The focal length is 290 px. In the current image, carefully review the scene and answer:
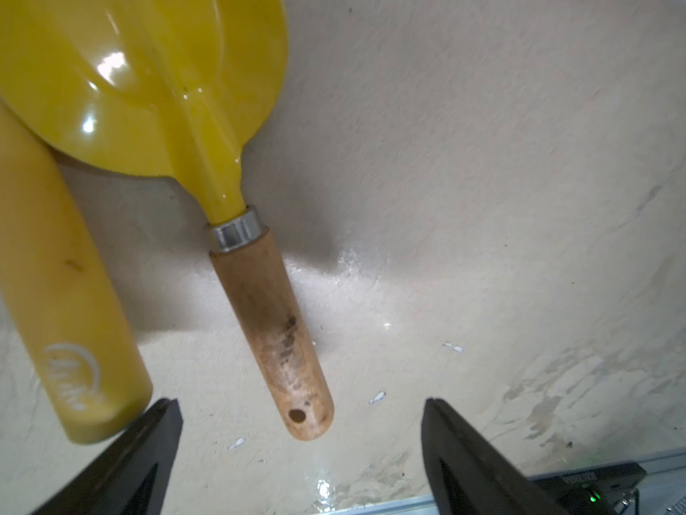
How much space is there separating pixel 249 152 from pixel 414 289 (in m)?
0.09

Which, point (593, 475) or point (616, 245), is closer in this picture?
point (616, 245)

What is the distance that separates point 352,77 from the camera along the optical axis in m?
0.09

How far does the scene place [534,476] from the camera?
29.3 cm

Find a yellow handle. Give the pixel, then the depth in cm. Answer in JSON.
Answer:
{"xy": [38, 249], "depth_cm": 5.9}

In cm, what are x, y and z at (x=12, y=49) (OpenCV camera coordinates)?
(-6.9, -4.1, 4.9)

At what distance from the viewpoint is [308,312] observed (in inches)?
4.90

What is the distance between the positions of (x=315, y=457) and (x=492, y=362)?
11.9cm

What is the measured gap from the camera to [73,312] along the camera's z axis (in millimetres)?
65

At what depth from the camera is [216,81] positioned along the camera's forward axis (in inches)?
2.71

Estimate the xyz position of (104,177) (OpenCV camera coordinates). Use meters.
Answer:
(-0.072, -0.023, 0.077)

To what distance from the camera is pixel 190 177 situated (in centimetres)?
7.5

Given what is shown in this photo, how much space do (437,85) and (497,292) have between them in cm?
10.3

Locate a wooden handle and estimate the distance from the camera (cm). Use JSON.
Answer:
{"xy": [270, 330], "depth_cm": 9.2}

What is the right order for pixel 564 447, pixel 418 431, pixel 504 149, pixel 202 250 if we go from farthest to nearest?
pixel 564 447 → pixel 418 431 → pixel 504 149 → pixel 202 250

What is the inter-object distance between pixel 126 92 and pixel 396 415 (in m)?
0.19

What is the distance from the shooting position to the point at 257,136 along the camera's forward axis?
0.286 feet

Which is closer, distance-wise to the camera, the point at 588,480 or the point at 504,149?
the point at 504,149

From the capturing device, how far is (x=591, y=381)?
24.1cm
